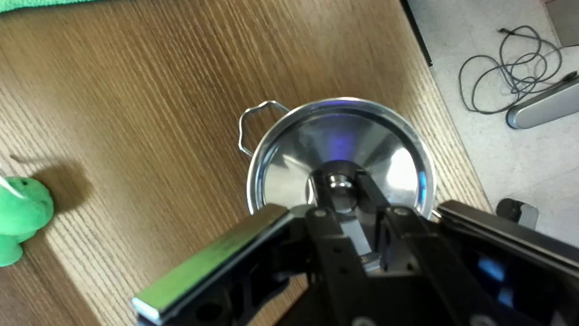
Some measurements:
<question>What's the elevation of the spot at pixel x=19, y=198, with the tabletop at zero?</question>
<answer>0.028 m</answer>
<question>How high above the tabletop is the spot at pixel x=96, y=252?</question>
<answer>0.000 m</answer>
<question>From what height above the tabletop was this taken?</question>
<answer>0.224 m</answer>
